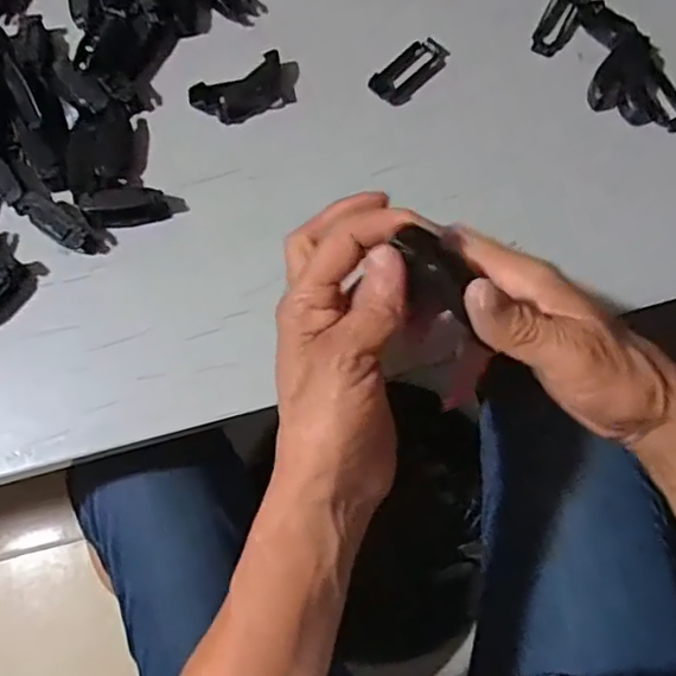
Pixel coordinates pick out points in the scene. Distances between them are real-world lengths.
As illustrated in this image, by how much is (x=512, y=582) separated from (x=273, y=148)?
12.79 inches

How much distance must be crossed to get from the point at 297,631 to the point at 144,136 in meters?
0.307

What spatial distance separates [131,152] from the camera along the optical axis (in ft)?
1.393

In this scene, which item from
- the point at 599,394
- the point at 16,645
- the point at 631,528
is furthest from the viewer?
the point at 16,645

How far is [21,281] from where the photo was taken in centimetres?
40.4

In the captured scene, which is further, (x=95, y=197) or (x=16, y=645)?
(x=16, y=645)

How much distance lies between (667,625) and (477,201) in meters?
0.291

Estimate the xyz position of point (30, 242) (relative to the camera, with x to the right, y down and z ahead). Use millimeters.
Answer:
(-184, -57, 410)

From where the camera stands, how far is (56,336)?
39.9 centimetres

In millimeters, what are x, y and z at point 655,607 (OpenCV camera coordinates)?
(199, 169, 430)

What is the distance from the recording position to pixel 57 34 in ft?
1.490

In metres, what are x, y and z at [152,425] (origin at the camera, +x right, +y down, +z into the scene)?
(-0.103, 0.048, 0.381)

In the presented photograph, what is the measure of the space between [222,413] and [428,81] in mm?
247

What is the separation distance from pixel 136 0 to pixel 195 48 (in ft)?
0.143

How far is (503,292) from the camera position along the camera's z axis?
0.934 ft

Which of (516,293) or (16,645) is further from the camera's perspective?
(16,645)

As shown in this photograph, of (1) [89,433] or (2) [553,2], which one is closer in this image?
(1) [89,433]

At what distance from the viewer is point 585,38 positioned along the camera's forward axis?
0.439m

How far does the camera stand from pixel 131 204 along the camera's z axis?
407 millimetres

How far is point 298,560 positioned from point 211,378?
134 mm

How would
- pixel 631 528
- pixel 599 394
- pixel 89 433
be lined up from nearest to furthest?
1. pixel 599 394
2. pixel 89 433
3. pixel 631 528

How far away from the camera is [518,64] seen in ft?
1.454

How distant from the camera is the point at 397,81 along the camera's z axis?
435mm
